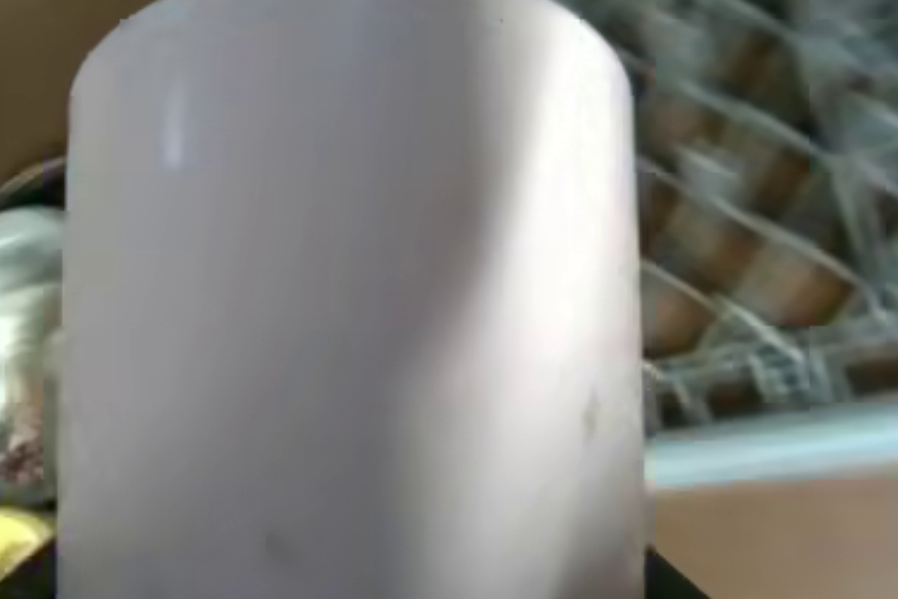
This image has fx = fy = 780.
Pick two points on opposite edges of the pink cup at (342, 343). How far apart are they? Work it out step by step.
Real span ≈ 5.9 cm
Edge pixels: (63, 343), (640, 343)
Span in pixels = 640 - 63 = 577 px
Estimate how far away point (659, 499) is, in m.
0.359
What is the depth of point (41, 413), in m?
0.496
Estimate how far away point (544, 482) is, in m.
0.068
